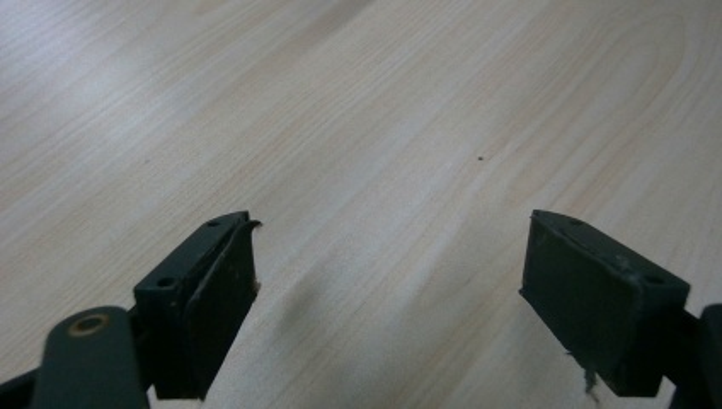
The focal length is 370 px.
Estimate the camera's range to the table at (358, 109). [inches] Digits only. 6.1
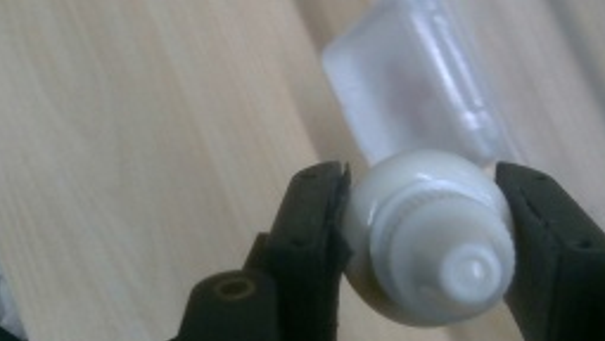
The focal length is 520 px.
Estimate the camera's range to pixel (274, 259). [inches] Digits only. 3.0
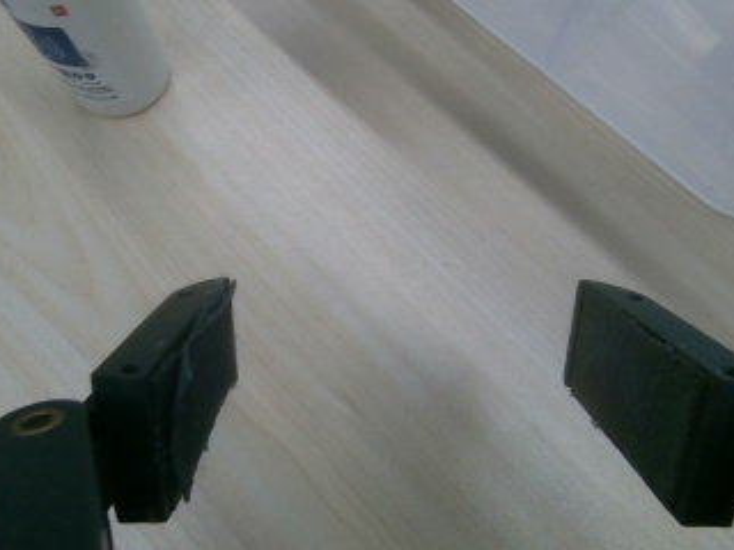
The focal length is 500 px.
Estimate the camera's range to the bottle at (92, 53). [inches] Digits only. 5.0
